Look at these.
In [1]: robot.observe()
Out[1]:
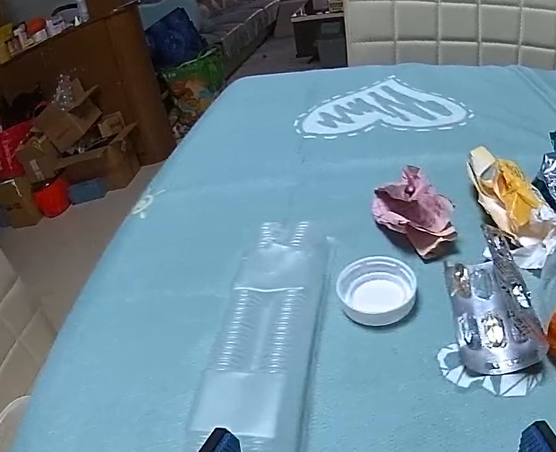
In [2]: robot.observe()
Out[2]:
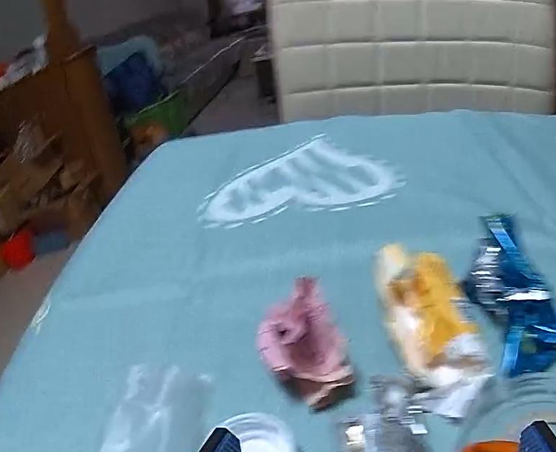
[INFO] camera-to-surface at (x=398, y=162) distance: 37.5 centimetres
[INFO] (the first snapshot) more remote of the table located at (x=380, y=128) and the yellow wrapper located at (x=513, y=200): the table
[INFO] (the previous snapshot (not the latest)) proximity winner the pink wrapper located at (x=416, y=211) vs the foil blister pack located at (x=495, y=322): the foil blister pack
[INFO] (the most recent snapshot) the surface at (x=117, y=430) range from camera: 17.4 centimetres
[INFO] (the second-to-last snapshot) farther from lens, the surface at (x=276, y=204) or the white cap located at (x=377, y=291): the surface at (x=276, y=204)
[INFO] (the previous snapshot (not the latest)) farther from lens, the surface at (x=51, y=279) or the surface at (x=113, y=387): the surface at (x=51, y=279)
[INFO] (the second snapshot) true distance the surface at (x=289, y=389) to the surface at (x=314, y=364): 2.1 centimetres
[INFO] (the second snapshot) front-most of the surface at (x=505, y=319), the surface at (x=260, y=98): the surface at (x=505, y=319)
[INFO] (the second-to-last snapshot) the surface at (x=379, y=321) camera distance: 20.1 centimetres
